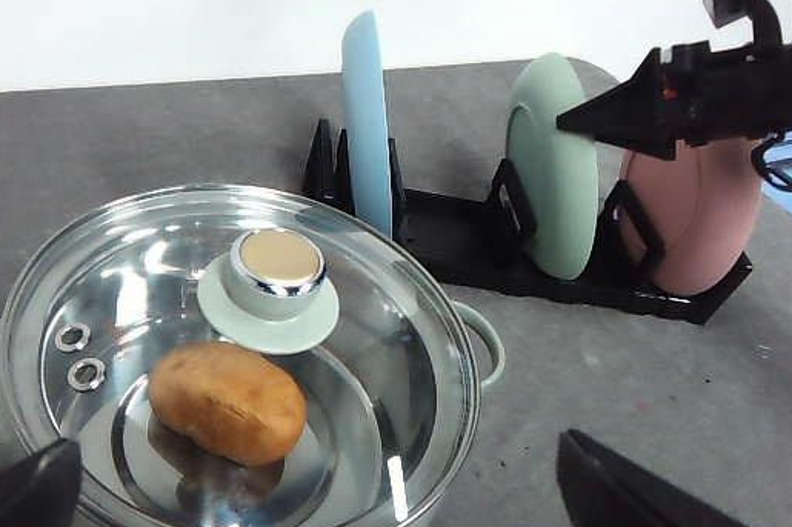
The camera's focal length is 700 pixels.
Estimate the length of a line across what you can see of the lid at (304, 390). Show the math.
Actual size ≈ 23.5 cm
Endpoints: (6, 327), (474, 426)
Size in the image = √((474 - 6)² + (426 - 327)²) = 478 px
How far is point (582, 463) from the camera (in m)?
0.114
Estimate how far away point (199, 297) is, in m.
0.337
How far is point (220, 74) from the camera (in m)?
0.816
